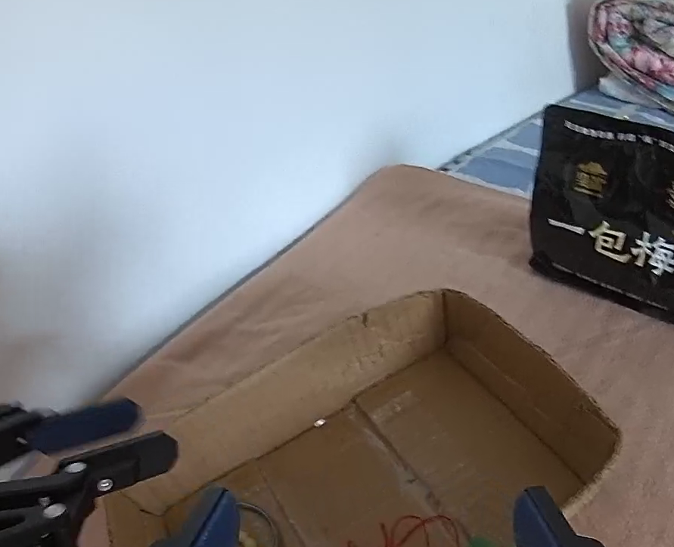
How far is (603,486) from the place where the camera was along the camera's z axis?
0.733ft

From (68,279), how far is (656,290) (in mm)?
487

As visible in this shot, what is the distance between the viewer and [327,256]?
18.77 inches

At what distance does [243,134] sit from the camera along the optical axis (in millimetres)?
438

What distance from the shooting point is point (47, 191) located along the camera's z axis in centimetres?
32.4

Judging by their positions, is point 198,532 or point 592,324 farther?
point 592,324

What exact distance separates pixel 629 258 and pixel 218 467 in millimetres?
344

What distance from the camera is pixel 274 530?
24.4 cm

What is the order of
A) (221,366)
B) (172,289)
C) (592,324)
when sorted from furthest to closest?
(172,289), (221,366), (592,324)

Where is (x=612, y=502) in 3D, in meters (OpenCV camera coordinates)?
(0.162, 0.128, 0.213)

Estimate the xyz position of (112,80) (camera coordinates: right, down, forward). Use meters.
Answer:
(-0.185, -0.168, 0.333)

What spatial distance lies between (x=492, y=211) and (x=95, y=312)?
15.94 inches

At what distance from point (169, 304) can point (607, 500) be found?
15.87 inches

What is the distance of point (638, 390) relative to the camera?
0.272 metres

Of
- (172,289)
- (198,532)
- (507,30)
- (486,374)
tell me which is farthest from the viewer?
(507,30)

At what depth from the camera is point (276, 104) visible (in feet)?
1.484

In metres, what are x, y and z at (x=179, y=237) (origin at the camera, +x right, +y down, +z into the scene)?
(-0.148, -0.038, 0.425)

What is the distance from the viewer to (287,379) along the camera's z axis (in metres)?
0.287

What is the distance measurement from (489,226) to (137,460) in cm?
40.1

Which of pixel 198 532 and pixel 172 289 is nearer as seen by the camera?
pixel 198 532

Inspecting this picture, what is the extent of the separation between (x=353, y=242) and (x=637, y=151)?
0.290 meters

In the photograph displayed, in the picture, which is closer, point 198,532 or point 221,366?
point 198,532

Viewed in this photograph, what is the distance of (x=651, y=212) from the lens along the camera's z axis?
0.298 metres
